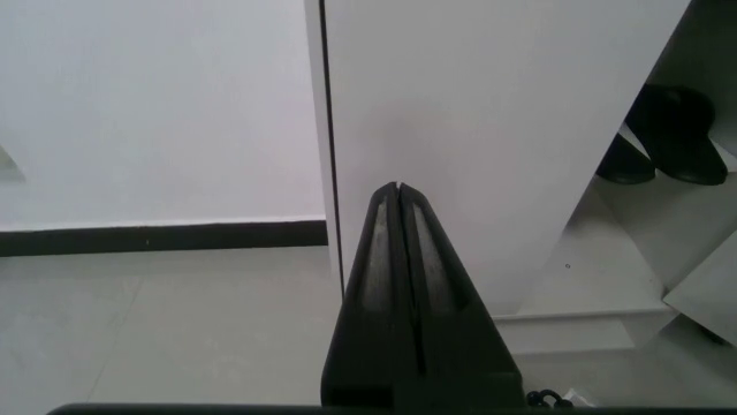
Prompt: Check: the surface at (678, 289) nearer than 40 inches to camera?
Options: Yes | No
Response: Yes

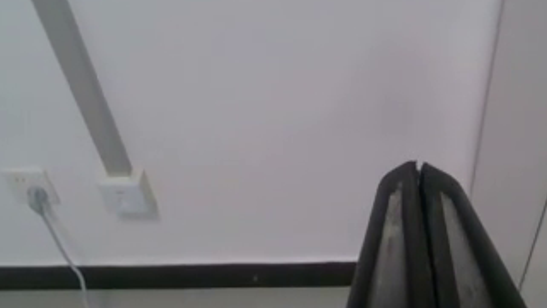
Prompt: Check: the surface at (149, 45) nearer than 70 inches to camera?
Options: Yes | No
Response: Yes

